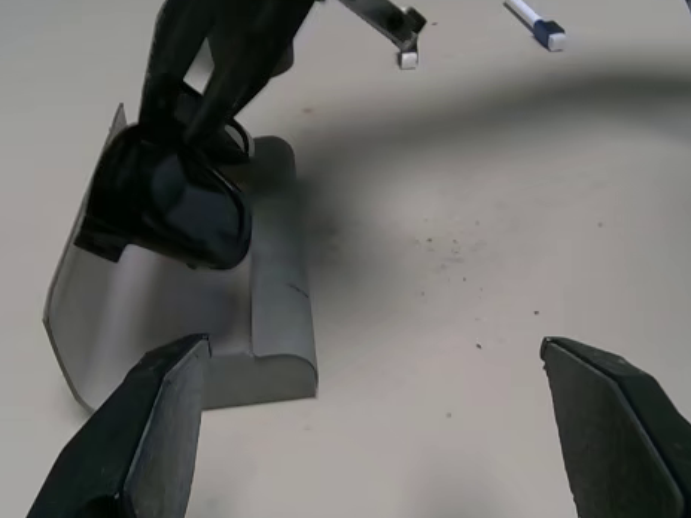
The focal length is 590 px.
Estimate the distance that separates the sunglasses located at (170, 206) and the point at (645, 256).
Options: 39 centimeters | 79 centimeters | 20 centimeters | 159 centimeters
-> 20 centimeters
If you measured from the camera, would the point at (645, 352) or the point at (109, 176) be closer?
Options: the point at (109, 176) | the point at (645, 352)
-> the point at (109, 176)
I want to know how far the sunglasses located at (170, 206) is from the camera.
Options: 10 centimeters | 6 centimeters | 3 centimeters | 18 centimeters
-> 18 centimeters
How far back from the lens is the point at (291, 308)?
Options: 43 centimeters | 21 centimeters
-> 21 centimeters
Would the point at (645, 256) be farther from the viewpoint than the point at (493, 387)?
Options: No | Yes
-> Yes
